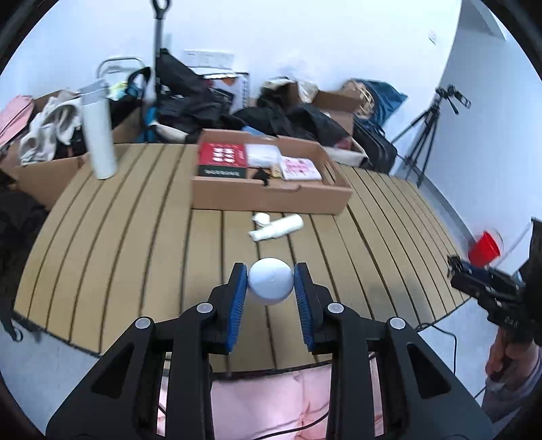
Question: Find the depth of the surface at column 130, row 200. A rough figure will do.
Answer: 13 in.

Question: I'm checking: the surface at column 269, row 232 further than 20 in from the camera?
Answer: No.

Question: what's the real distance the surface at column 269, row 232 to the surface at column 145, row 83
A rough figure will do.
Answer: 34 in.

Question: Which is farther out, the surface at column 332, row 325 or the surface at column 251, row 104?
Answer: The surface at column 251, row 104.

